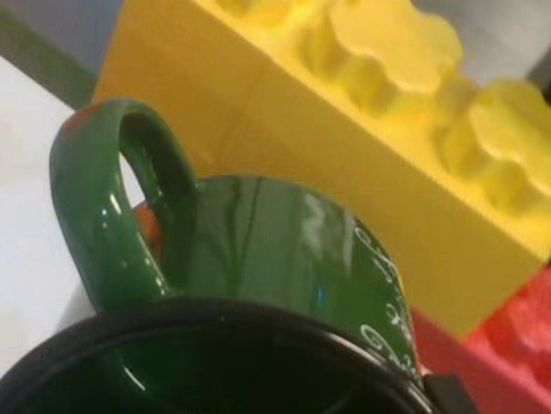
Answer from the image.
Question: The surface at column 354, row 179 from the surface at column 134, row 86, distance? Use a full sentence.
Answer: Measured in 3D, the distance from the surface at column 354, row 179 to the surface at column 134, row 86 is 10.0 inches.

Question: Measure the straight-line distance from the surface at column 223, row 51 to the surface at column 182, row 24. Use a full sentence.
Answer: The direct distance between the surface at column 223, row 51 and the surface at column 182, row 24 works out to 1.9 inches.

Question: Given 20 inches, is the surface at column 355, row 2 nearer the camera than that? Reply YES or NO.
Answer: NO.

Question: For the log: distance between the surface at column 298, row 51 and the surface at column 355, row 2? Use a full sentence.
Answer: The surface at column 298, row 51 and the surface at column 355, row 2 sit about 2.8 inches from each other.

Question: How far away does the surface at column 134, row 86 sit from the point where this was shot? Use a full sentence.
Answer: In camera coordinates, the surface at column 134, row 86 has a depth of 39.7 inches.

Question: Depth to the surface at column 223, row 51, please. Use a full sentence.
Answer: From the viewpoint of this photo, the surface at column 223, row 51 is 36.7 inches away.

